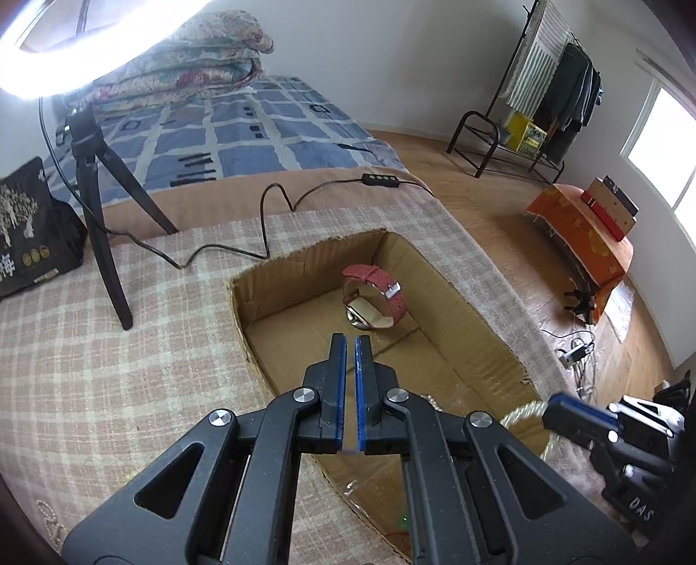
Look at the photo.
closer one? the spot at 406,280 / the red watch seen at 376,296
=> the red watch seen at 376,296
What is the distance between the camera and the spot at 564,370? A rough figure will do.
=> 26 cm
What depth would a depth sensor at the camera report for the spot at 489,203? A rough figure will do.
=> 129 cm
